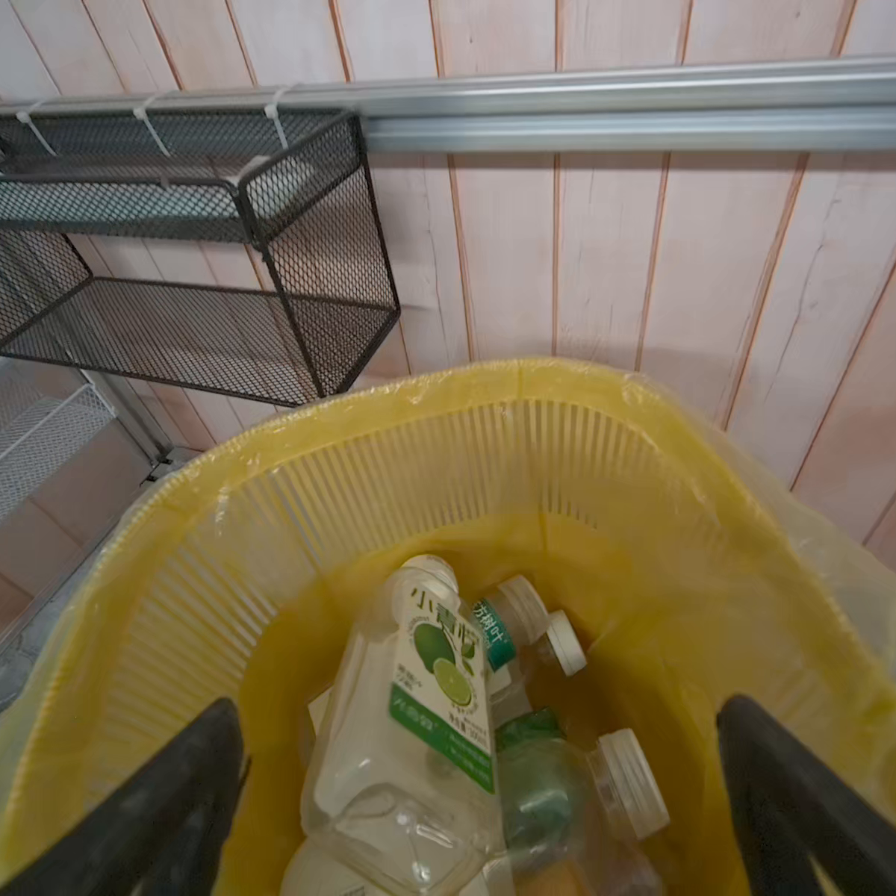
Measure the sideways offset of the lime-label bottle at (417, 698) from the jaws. Best guess: 2.3 cm to the left.
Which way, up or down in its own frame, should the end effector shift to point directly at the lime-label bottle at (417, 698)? Shift down.
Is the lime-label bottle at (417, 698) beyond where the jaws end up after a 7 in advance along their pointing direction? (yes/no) no
